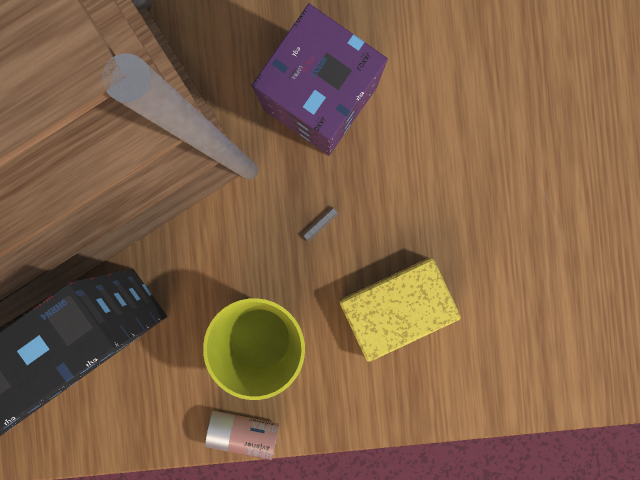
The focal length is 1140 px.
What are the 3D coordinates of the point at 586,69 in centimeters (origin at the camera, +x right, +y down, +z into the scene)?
(24.2, -15.5, 103.2)

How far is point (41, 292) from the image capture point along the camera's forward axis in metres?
1.023

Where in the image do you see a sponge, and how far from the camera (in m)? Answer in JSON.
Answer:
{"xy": [399, 309], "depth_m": 0.999}

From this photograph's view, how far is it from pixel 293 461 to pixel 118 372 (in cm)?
88.0

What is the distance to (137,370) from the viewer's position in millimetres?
1036

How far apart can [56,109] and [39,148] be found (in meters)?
0.219

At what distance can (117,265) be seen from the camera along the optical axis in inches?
40.76

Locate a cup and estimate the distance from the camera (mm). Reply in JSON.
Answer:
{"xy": [254, 349], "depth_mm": 1032}

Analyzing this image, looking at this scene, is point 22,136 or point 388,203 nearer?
point 22,136

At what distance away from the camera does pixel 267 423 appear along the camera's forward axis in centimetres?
101.5

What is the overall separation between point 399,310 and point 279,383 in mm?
126

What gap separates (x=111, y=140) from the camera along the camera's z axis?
0.599 meters

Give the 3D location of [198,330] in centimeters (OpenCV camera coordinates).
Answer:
(-11.1, 8.2, 103.6)

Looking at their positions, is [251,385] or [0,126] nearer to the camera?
[0,126]

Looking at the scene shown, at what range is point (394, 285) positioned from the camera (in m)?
0.999

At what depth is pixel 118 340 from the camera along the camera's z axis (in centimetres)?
79.5

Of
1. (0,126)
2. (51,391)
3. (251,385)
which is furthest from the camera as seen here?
(251,385)

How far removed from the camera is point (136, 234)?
102.2 centimetres

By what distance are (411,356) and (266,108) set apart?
0.854 ft
